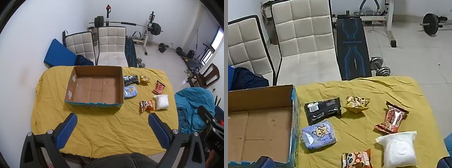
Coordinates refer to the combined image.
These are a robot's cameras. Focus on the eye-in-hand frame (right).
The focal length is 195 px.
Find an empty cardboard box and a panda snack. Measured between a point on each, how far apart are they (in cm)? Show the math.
Empty cardboard box: at (251, 131), depth ≈ 57.8 cm
Panda snack: at (357, 162), depth ≈ 49.9 cm
Difference in the image plane ≈ 36.0 cm
Depth difference = 57.8 − 49.9 = 7.9 cm
Straight-line distance = √(difference in the image plane² + depth difference²) = √(36.0² + 7.9²) = 36.9 cm
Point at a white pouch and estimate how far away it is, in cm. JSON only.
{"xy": [398, 150], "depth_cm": 52.0}
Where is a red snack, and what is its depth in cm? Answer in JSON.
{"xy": [391, 122], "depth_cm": 59.8}
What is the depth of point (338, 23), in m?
1.930
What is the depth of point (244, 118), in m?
0.608
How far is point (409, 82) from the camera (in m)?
0.718
